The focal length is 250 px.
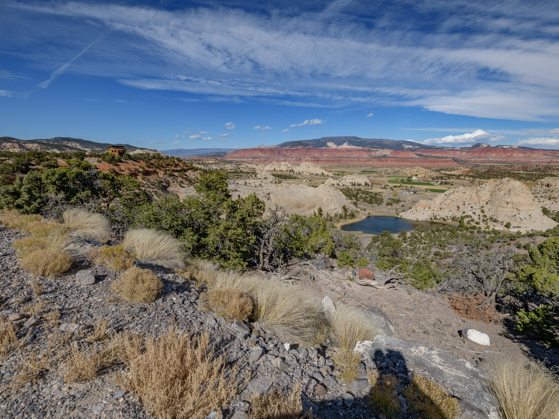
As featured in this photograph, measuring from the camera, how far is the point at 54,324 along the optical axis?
339 cm

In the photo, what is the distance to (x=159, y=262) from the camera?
6.68 meters

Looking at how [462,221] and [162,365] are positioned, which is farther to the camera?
[462,221]

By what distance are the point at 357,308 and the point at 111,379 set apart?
656 cm

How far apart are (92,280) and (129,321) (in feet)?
4.77

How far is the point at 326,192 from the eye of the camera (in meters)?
41.3

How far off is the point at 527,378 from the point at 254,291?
486 centimetres

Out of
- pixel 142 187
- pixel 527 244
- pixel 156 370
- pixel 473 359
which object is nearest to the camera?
pixel 156 370

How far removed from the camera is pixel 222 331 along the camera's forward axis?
4.08 metres

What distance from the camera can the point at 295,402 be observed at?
111 inches

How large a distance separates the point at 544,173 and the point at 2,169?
400 feet

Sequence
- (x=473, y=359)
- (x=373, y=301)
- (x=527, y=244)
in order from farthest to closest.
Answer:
(x=527, y=244), (x=373, y=301), (x=473, y=359)

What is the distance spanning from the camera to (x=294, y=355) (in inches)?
157

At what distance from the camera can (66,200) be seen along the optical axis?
403 inches

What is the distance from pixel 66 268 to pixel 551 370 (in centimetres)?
889

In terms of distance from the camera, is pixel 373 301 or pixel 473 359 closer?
pixel 473 359

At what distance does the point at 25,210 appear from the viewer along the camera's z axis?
8.66 meters

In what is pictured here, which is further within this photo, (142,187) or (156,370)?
(142,187)

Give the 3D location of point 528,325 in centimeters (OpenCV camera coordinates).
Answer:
(700, 329, 703)

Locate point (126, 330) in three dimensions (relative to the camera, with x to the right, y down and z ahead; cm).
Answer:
(-225, 178, 354)

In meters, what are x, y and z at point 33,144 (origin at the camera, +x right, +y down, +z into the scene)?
(-70.70, -18.55, 69.05)

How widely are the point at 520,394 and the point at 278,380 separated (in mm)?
3433

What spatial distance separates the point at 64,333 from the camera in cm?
324
